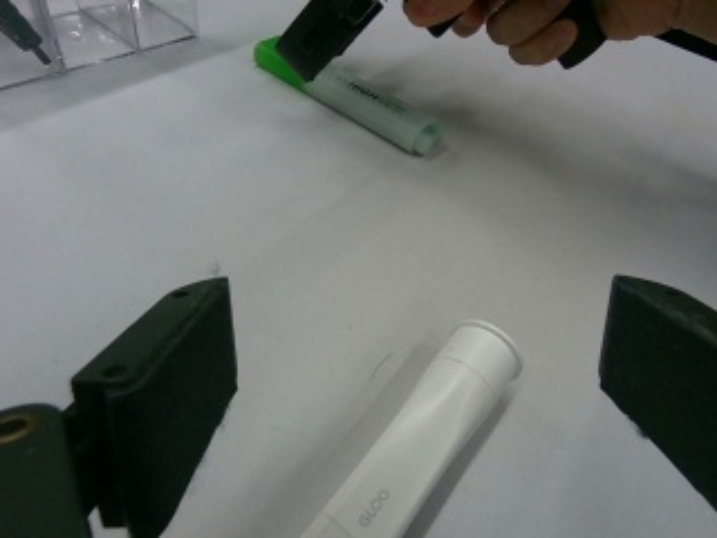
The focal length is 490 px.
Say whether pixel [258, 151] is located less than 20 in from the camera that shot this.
Yes
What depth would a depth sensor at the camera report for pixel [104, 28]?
10.0 in
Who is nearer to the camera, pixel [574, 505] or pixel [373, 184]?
Pixel [574, 505]
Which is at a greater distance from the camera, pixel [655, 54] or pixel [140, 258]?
Pixel [655, 54]
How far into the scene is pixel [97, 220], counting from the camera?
7.6 in
